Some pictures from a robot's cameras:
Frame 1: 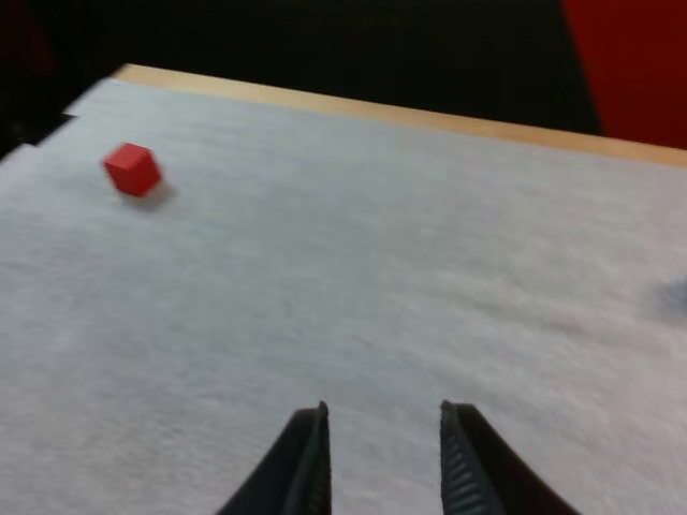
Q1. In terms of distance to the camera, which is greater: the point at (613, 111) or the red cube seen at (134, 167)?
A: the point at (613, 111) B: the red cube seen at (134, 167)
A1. A

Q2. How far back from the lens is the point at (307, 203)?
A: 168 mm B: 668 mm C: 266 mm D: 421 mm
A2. B

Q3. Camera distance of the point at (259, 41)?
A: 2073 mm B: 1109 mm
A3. B

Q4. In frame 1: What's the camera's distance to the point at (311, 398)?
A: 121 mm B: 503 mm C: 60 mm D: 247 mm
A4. B

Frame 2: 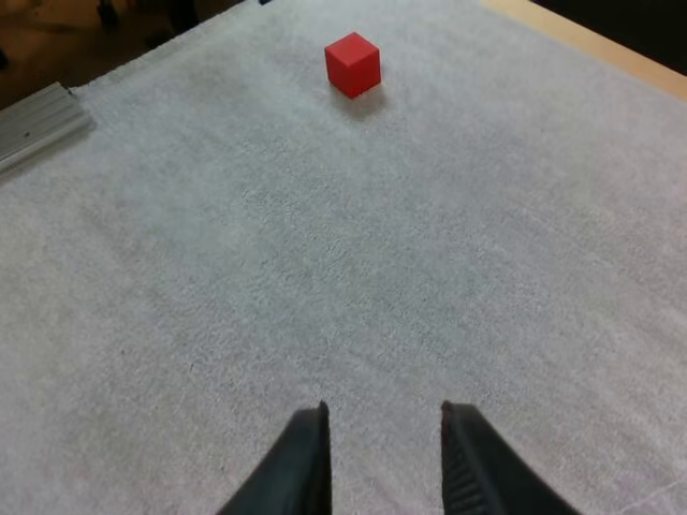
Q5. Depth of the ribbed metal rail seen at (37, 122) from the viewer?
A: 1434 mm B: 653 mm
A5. B

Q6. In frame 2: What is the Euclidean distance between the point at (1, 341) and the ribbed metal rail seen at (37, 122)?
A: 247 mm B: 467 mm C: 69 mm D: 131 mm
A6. A

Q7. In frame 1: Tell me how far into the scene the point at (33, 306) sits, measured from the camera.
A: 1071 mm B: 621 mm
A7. B

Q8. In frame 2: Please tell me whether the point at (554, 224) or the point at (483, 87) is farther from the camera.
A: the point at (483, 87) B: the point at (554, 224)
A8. A

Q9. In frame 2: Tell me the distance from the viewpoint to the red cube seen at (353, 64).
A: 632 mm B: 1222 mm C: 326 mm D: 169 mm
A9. A

